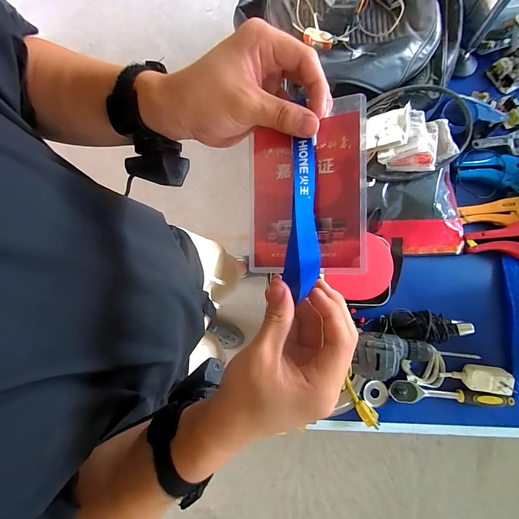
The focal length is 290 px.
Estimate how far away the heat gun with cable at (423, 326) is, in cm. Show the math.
Edge pixels: (358, 325), (475, 331)
Physical span ≈ 23.8 cm
Span in pixels = √((475 − 358)² + (331 − 325)²) = 117 px
Distance from the camera = focal length × physical span / span in pixels = 290 × 23.8 / 117 = 59.0 cm
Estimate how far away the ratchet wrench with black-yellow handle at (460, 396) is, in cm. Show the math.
Edge pixels: (388, 389), (514, 404)
Physical span ≈ 25.3 cm
Span in pixels = √((514 − 388)² + (404 − 389)²) = 127 px
Distance from the camera = focal length × physical span / span in pixels = 290 × 25.3 / 127 = 57.8 cm
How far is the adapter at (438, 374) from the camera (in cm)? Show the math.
Edge pixels: (404, 359), (512, 394)
Physical span ≈ 23.0 cm
Span in pixels = √((512 − 404)² + (394 − 359)²) = 114 px
Distance from the camera = focal length × physical span / span in pixels = 290 × 23.0 / 114 = 58.5 cm
